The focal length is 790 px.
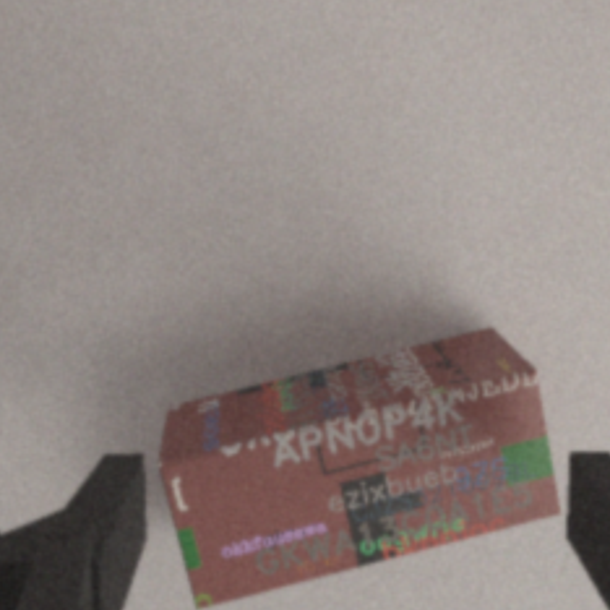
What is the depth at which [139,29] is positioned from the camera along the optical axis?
160 millimetres

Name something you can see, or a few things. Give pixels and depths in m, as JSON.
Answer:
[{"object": "box", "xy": [355, 465], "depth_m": 0.163}]

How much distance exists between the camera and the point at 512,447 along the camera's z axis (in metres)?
0.165

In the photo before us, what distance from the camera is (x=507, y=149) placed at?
17.5 cm

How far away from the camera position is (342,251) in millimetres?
179
